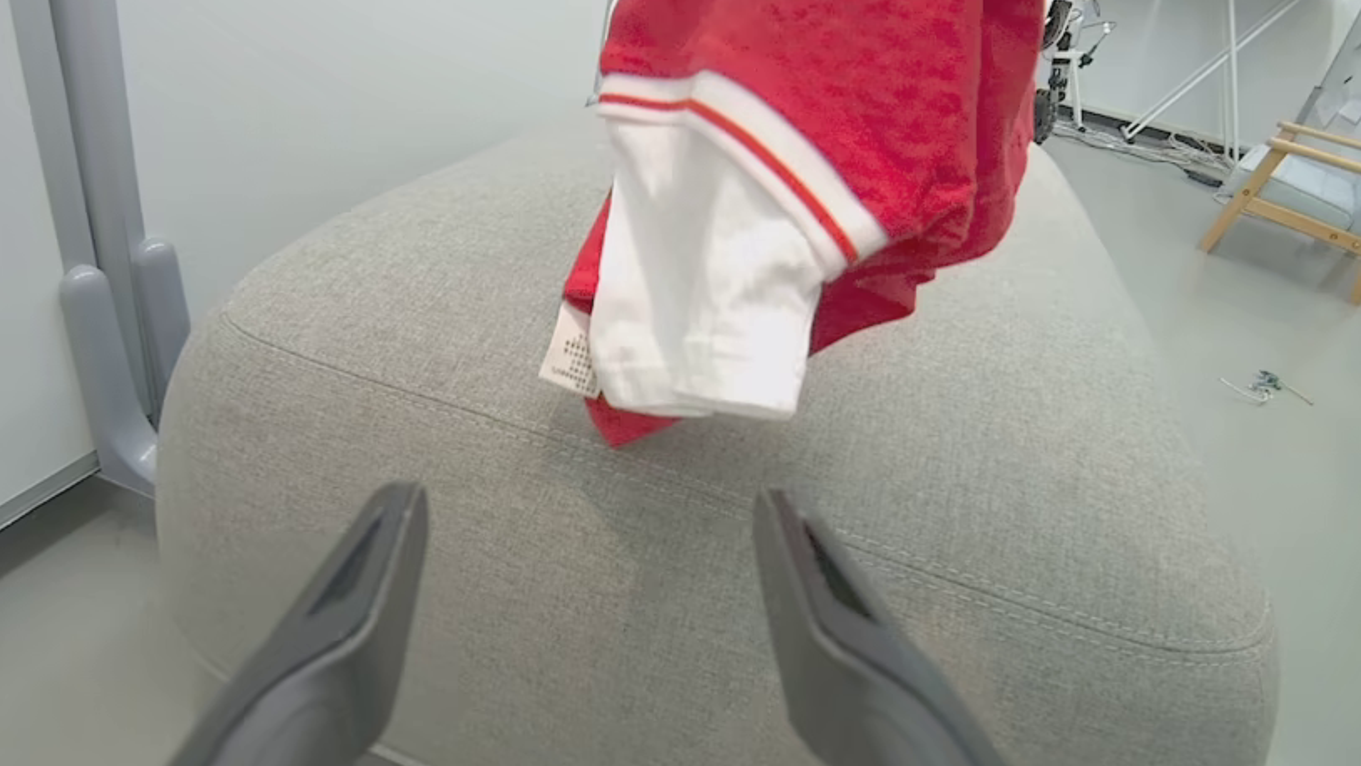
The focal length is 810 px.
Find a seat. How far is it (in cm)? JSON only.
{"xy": [666, 646], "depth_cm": 34.4}
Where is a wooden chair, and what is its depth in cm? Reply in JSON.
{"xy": [1335, 193], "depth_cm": 198.5}
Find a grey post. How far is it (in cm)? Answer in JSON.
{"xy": [106, 276], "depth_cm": 61.7}
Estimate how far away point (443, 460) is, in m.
0.361
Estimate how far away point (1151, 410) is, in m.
0.413
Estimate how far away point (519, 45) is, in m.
1.125
